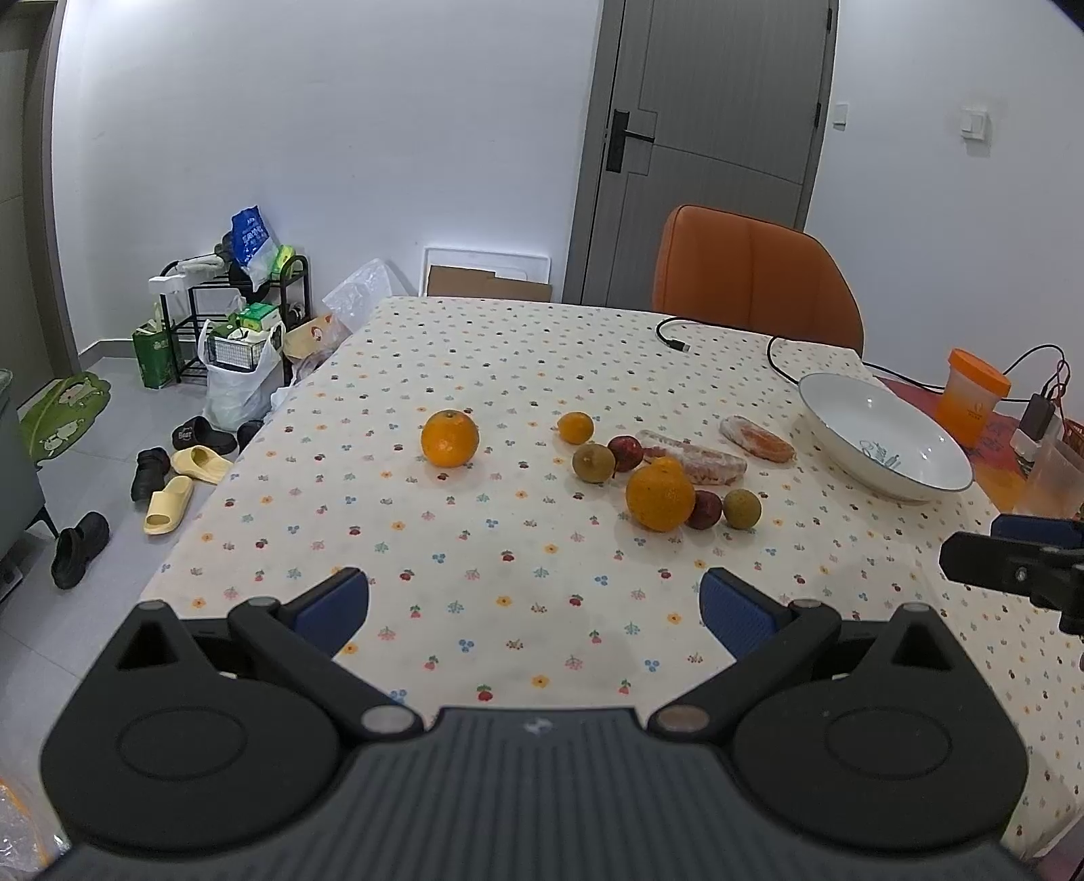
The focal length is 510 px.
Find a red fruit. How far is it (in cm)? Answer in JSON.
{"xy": [627, 448], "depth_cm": 34.5}
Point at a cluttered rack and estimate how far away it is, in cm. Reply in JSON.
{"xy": [182, 335], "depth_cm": 174.5}
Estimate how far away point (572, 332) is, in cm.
57.1
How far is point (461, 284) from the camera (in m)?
1.734
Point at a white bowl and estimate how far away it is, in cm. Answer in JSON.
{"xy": [879, 438], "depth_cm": 44.7}
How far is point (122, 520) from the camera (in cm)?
115.6
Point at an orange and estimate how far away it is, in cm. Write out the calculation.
Pixel: (449, 436)
Endpoints: (421, 438), (479, 438)
Apparent span = 479 - 421 = 58 px
True span ≈ 3.8 cm
Depth = focal length * true span / apparent span = 510 * 3.8 / 58 = 33.4 cm
